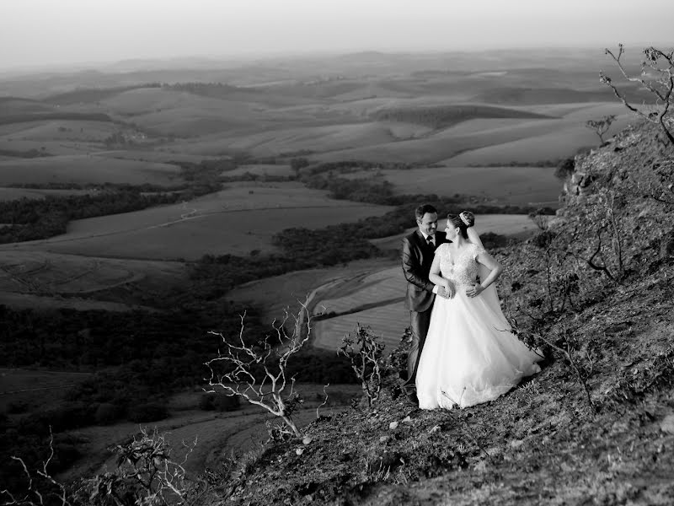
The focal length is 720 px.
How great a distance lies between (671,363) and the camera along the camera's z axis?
222 inches

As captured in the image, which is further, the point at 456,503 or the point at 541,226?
the point at 541,226

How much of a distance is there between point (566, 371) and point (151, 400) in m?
16.5

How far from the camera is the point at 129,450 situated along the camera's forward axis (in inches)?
297

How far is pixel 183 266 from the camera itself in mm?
41990

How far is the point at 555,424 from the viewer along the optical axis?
18.7 ft

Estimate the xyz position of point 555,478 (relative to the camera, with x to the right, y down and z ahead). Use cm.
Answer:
(141, 145, 466)

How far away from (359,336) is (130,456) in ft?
12.1

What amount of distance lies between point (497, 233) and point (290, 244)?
549 inches

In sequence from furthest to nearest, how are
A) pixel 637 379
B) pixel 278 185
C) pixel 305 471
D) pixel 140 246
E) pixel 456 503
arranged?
pixel 278 185 → pixel 140 246 → pixel 305 471 → pixel 637 379 → pixel 456 503

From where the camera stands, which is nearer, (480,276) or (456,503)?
(456,503)

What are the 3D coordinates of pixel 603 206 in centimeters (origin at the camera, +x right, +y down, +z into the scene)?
(514, -90, 1397)

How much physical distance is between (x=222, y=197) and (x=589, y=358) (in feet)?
196

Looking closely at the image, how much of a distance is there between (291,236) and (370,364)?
103 feet

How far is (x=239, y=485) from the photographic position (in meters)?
7.59

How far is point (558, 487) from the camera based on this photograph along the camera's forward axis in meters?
4.49

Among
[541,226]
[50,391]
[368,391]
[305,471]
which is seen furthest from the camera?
[50,391]

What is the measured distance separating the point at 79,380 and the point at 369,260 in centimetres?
2164

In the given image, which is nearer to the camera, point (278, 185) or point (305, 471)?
point (305, 471)

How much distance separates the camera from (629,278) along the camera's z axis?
31.9 ft

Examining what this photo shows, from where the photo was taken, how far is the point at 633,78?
8.63 m

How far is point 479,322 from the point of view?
21.3 feet

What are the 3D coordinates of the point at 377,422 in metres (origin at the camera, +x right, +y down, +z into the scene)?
(0.44, 1.81, 7.74)
